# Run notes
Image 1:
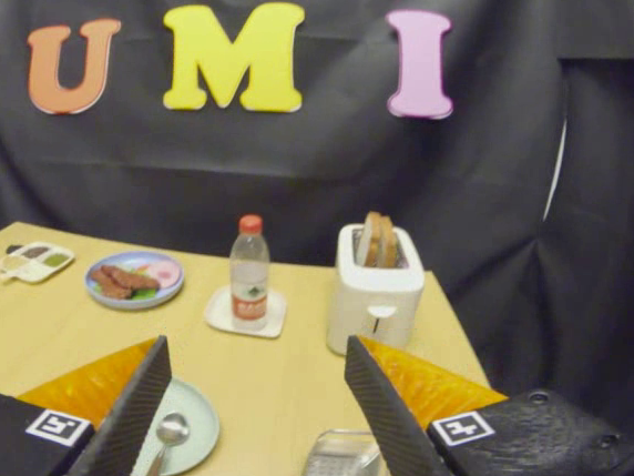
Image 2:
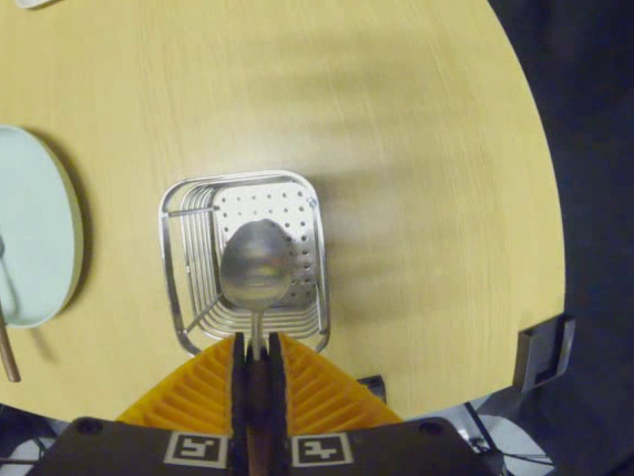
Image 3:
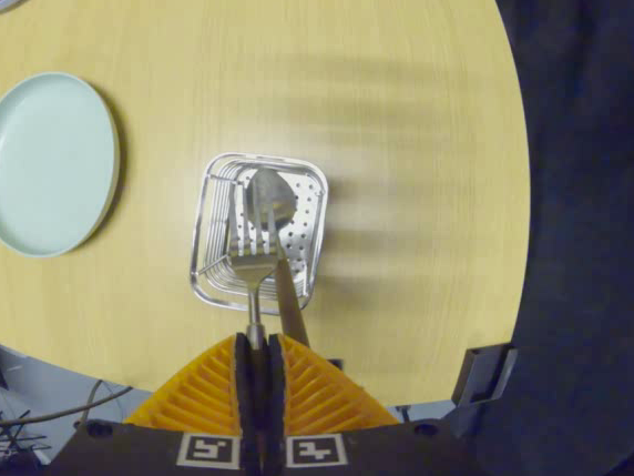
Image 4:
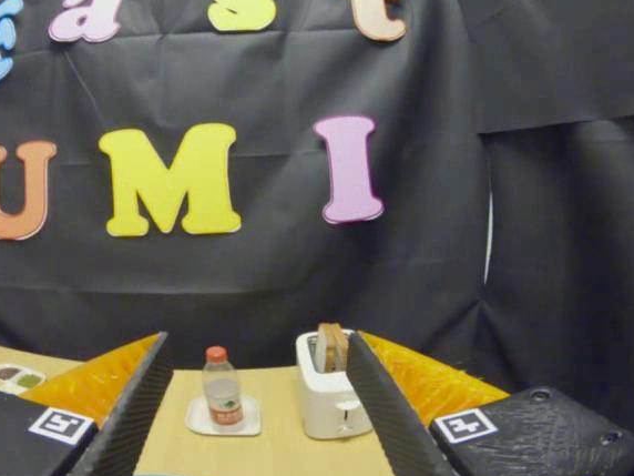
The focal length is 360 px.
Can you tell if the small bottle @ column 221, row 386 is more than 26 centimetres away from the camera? yes
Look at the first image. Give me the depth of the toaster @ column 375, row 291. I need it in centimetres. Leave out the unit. 47.7
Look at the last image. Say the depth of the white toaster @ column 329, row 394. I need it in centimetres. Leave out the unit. 49.3
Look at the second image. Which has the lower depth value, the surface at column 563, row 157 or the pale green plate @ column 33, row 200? pale green plate @ column 33, row 200
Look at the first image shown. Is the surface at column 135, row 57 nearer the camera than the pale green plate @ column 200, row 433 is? no
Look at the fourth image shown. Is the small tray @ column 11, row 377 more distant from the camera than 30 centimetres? yes
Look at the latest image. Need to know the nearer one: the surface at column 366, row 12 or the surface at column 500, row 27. surface at column 500, row 27
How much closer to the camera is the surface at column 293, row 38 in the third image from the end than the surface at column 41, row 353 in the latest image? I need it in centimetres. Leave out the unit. 52.6
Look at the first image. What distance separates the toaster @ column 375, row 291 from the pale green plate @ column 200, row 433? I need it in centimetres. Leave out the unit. 31.2
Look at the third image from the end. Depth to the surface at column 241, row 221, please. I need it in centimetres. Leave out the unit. 25.6
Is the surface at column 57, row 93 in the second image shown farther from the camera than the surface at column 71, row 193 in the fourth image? no
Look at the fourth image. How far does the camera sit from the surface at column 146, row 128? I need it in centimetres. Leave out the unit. 77.6
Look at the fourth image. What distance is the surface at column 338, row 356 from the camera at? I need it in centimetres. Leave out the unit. 56.9
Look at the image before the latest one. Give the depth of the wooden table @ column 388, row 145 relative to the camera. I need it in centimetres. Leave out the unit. 30.7
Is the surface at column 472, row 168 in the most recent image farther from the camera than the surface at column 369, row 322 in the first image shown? yes
